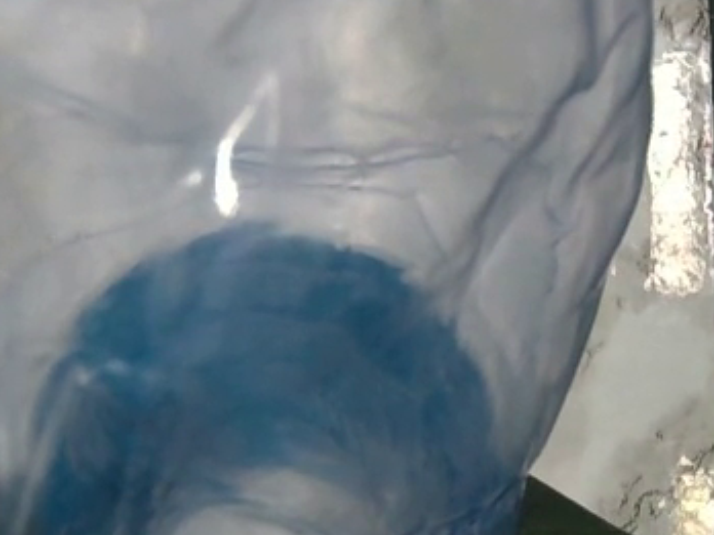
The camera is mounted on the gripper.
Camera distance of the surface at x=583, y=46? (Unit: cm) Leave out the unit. 26.1
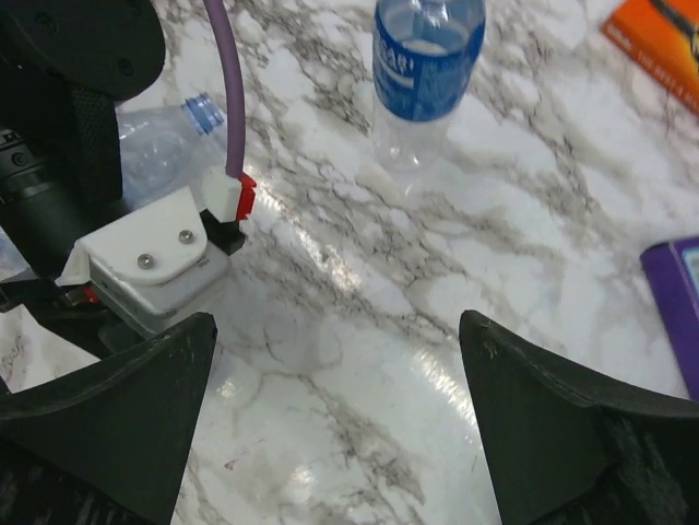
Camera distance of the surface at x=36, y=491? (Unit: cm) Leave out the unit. 6.7
